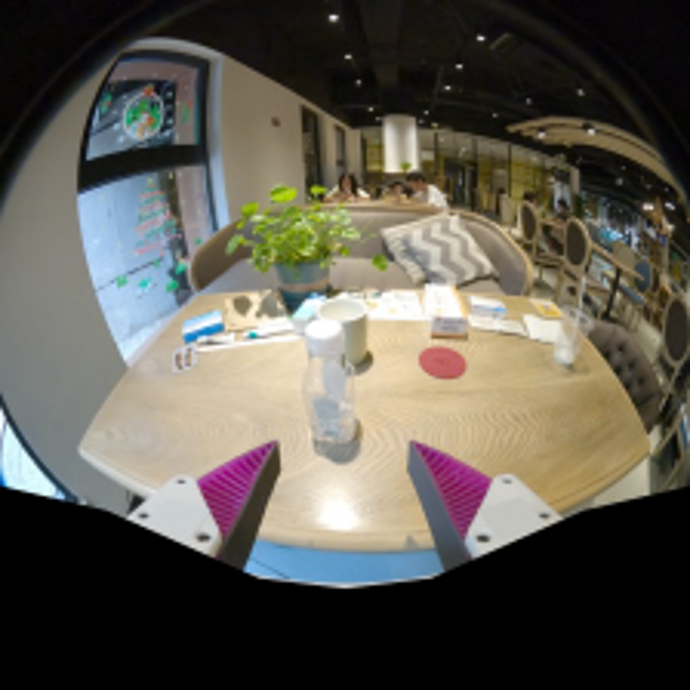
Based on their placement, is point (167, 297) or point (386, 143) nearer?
point (167, 297)

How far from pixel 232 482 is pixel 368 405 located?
305 mm

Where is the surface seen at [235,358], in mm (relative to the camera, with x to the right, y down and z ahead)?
(-215, 29, 498)

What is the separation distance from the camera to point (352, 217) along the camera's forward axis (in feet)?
4.84

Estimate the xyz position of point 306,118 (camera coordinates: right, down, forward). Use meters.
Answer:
(-0.599, -3.461, 2.981)

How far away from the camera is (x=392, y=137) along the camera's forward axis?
3.89 meters

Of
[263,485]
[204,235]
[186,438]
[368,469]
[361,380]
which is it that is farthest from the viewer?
[204,235]

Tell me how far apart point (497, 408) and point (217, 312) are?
621 mm

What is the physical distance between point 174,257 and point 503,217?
4086mm

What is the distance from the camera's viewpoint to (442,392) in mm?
405

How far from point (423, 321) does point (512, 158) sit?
6.72 m

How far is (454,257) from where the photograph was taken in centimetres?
123.1

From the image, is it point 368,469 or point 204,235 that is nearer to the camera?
point 368,469

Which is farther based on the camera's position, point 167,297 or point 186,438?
point 167,297

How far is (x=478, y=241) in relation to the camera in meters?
1.32

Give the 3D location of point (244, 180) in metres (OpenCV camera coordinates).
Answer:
(-0.812, -1.323, 1.767)

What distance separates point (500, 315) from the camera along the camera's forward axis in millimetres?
583

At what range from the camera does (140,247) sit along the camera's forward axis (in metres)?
1.03

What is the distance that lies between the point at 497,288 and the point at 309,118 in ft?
13.22

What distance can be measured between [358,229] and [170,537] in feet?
5.34

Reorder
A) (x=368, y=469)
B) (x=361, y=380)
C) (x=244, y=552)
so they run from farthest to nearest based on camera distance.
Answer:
(x=361, y=380), (x=368, y=469), (x=244, y=552)

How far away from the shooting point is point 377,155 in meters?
5.06

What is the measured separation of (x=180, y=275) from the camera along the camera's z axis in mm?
1408
